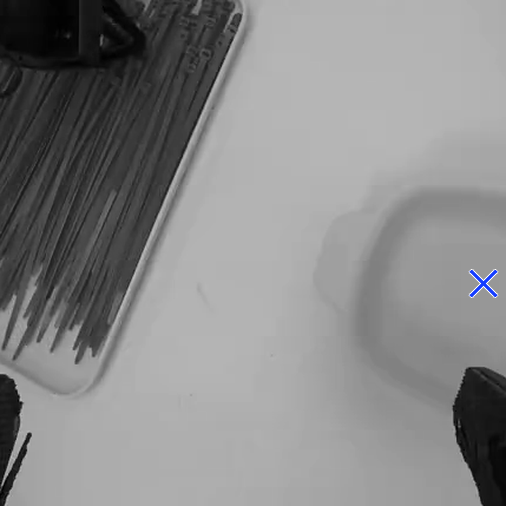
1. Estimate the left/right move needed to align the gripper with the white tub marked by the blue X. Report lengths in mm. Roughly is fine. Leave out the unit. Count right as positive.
+163
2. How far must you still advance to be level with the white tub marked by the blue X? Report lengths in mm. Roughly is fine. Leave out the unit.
190
